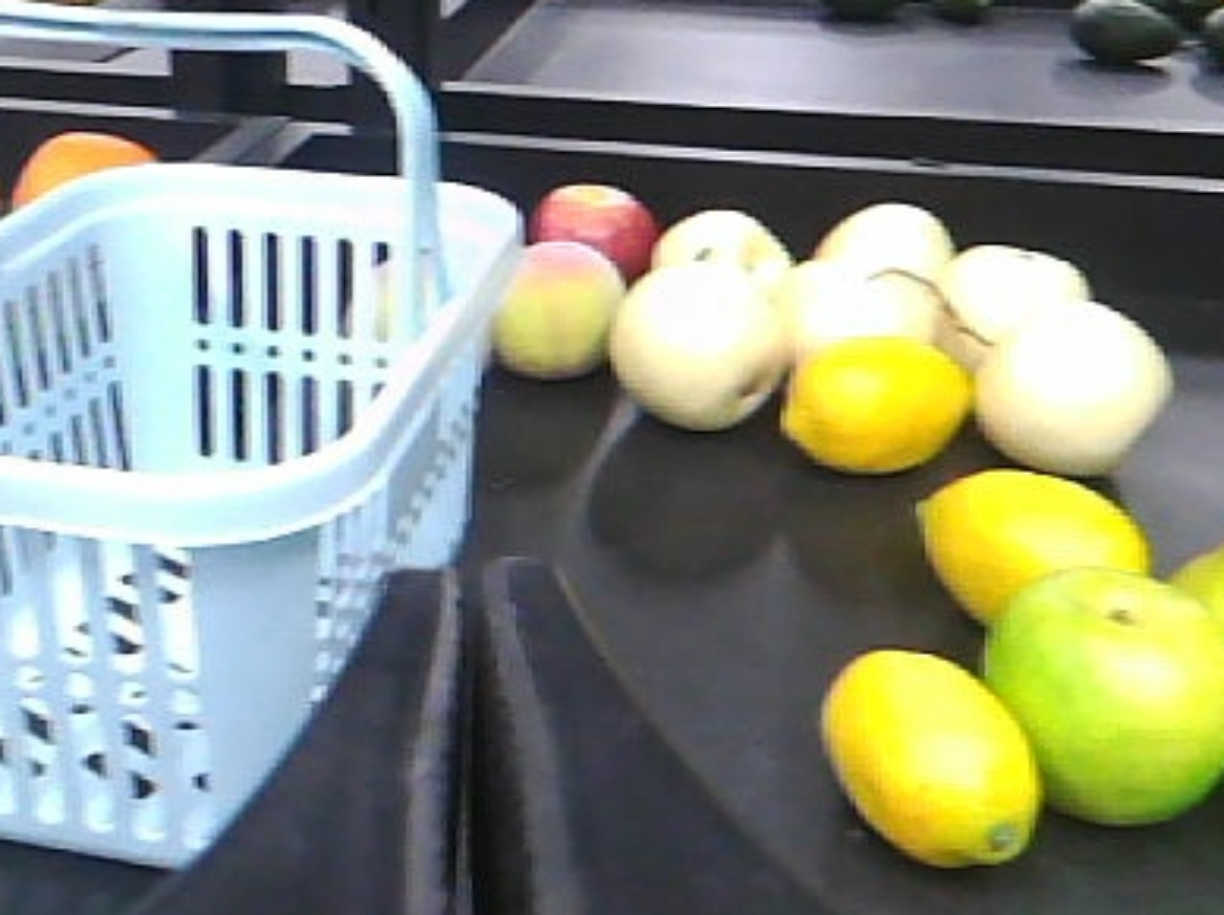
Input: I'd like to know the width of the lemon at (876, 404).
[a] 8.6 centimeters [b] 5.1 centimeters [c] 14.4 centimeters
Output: [a]
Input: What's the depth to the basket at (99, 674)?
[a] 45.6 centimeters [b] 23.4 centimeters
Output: [a]
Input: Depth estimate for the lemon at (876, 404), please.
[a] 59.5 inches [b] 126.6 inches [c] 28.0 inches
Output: [c]
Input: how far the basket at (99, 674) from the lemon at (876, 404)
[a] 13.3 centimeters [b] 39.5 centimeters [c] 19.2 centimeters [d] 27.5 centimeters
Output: [b]
